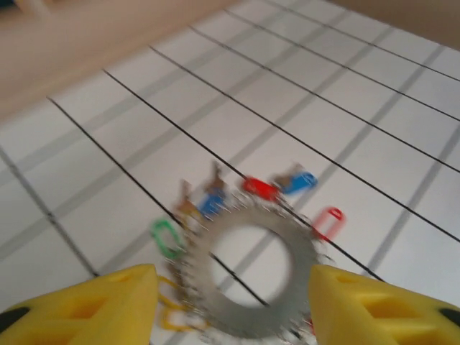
tool tip to the keys at pixel (298, 181) along axis: 9.8 inches.
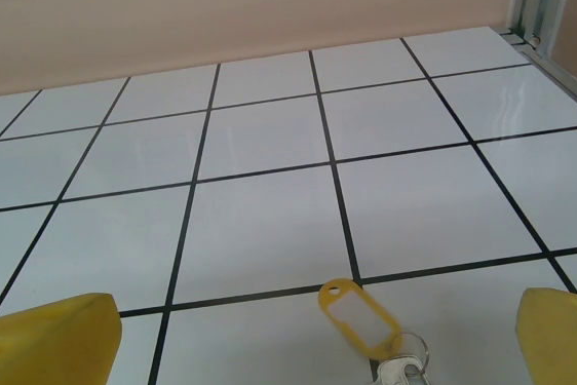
tool tip to the yellow-tagged key at pixel (362, 318) along axis: 2.8 inches.
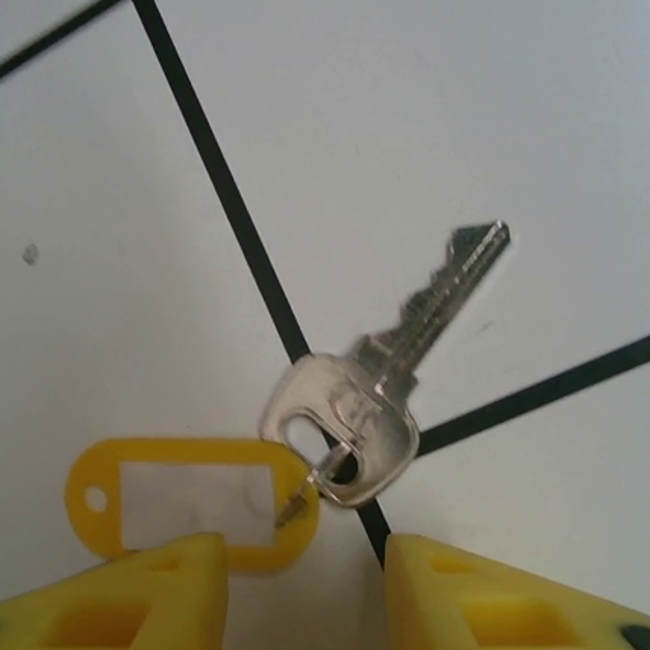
tool tip to the key at pixel (378, 405) along axis: 0.7 inches.
